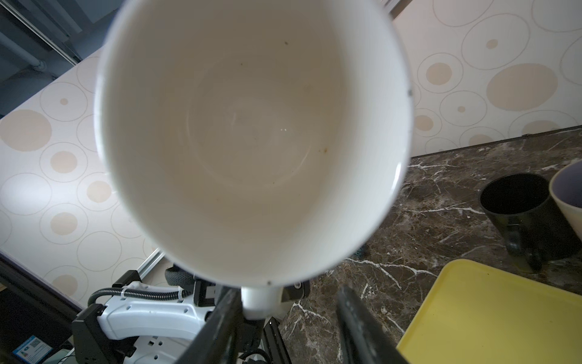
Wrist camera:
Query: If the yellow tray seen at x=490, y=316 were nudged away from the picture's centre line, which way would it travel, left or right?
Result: right
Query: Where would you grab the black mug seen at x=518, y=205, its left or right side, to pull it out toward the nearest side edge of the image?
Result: right
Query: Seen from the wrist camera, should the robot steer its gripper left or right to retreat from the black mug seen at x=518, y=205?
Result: left
